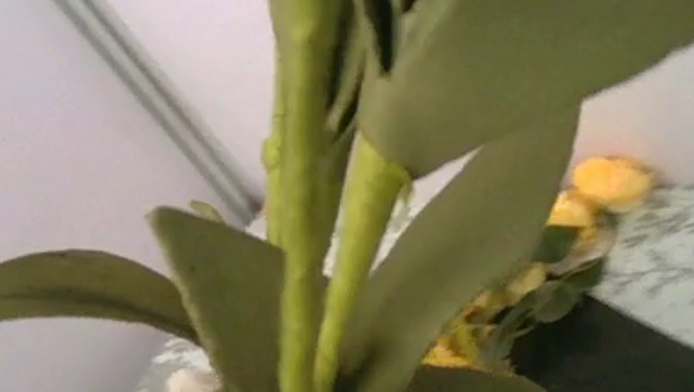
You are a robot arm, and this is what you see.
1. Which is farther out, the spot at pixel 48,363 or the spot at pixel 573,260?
The spot at pixel 48,363.
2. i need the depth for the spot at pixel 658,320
52.4 cm.
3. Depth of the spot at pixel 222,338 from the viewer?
9.6 cm.
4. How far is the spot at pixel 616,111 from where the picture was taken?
58.9 cm.
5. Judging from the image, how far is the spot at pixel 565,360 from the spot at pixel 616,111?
18.4 cm.
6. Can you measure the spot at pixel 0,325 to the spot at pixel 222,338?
69.7 cm.
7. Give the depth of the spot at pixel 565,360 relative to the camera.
53.8 cm.
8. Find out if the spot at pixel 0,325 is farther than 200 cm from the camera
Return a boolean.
False
